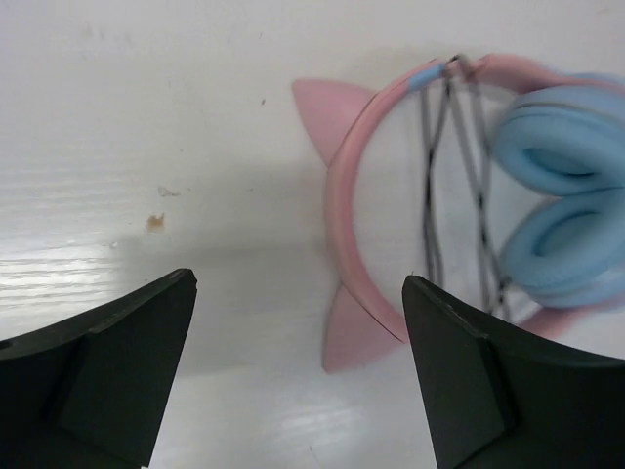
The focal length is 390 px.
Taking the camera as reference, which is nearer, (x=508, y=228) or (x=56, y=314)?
(x=56, y=314)

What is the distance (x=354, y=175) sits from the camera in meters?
0.231

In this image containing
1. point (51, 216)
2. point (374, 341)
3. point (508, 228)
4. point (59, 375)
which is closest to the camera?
point (59, 375)

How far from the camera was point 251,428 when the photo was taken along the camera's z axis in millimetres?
211

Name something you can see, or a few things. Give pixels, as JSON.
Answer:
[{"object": "thin black cable", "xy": [429, 188]}]

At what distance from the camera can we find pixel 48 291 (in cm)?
18.2

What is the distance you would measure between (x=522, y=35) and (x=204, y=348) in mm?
305

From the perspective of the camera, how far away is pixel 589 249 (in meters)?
0.209

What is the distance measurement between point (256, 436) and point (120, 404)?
0.449 ft

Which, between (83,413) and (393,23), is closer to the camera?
(83,413)

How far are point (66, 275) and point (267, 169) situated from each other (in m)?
0.114

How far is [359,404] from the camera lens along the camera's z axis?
0.232 m

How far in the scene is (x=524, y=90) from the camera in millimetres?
244

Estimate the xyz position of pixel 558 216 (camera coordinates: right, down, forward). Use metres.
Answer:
(0.153, -0.014, 0.237)

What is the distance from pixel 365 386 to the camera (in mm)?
233

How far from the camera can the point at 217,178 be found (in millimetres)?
207

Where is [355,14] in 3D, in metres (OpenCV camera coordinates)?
(0.027, -0.138, 0.235)

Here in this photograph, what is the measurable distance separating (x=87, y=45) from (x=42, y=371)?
0.595 feet
